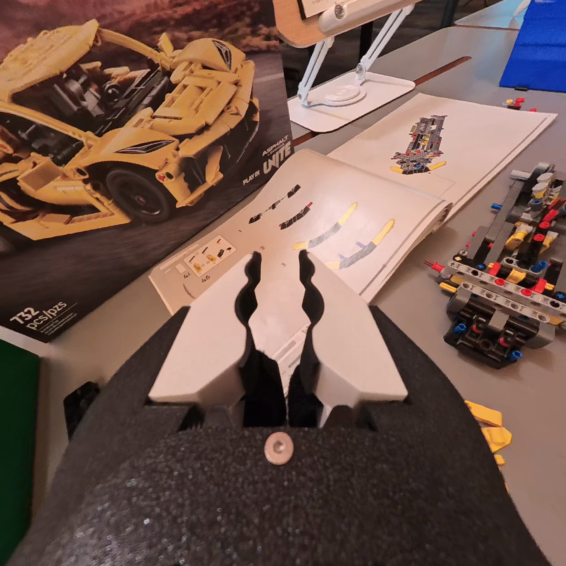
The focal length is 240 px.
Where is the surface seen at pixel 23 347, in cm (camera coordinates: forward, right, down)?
(25.1, -27.4, 6.8)

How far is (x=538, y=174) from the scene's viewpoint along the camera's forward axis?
0.246m

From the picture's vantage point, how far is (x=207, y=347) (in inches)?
3.04

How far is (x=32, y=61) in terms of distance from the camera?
0.154 m

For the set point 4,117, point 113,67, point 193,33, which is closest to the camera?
point 4,117

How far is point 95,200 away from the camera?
0.213 m

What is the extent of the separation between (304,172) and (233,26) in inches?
5.64

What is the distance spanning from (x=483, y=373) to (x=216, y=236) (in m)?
0.286

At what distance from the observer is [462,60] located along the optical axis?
1.525 ft

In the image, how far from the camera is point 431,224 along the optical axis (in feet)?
0.697

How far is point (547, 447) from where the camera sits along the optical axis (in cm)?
14.3

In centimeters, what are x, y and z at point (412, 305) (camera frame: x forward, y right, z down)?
(20.7, 11.3, 2.0)

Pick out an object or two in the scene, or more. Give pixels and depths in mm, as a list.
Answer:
- part-built chassis (505,275): 185 mm
- white stand (352,92): 439 mm
- open instruction booklet (321,214): 257 mm

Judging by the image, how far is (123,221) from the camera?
238 millimetres

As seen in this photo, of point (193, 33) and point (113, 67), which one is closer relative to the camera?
point (113, 67)

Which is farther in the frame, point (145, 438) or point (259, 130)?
point (259, 130)

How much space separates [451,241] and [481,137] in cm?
19.8

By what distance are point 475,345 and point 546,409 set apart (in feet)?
0.178
